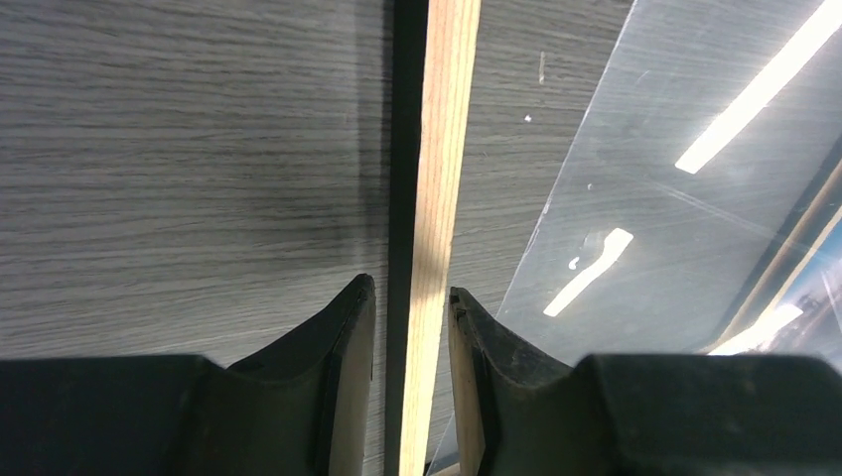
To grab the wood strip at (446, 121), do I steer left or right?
Going by the photo, right.
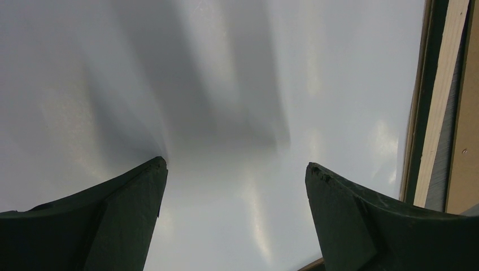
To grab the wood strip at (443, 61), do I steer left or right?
Going by the photo, right.
